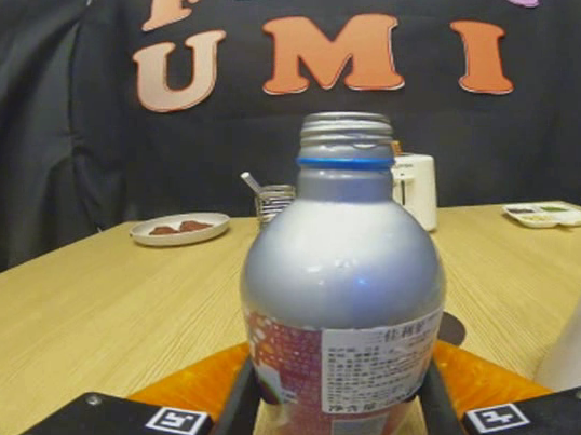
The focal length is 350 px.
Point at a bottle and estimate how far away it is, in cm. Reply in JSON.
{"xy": [341, 290], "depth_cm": 8.7}
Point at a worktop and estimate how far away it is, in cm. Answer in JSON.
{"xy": [58, 323], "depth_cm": 28.0}
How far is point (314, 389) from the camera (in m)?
0.096
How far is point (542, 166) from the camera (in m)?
0.769
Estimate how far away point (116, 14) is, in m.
0.747
